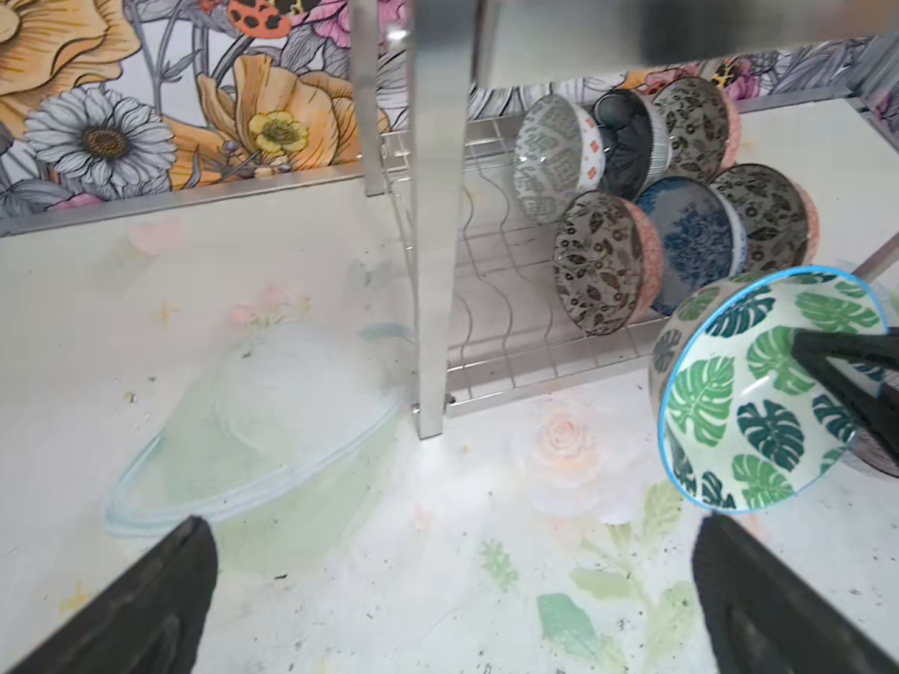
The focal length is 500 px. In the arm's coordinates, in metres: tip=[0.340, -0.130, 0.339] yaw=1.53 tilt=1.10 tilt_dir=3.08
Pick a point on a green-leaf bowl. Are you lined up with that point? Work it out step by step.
Green-leaf bowl: pixel (757, 392)
Going straight down, the gripper lands at: (433, 627)
Offset right in the picture ≈ 0.178 m
Offset up in the picture ≈ 0.095 m
Picture right, in the arm's axes = (cos(yaw), sin(yaw)) = (cos(1.53), sin(1.53)) = (0.041, 0.999)
Picture up, in the arm's axes = (-sin(yaw), cos(yaw)) = (-0.999, 0.041)
Move = offset right × picture right + offset up × picture up = 0.178 × (0.041, 0.999) + 0.095 × (-0.999, 0.041) = (-0.088, 0.182) m
Target = tip + move = (0.340, -0.130) + (-0.088, 0.182) = (0.252, 0.052) m
Length of the move = √((-0.088)² + 0.182²) = 0.202 m
Lined up (within 0.02 m)? 0.202 ≥ 0.02, so no
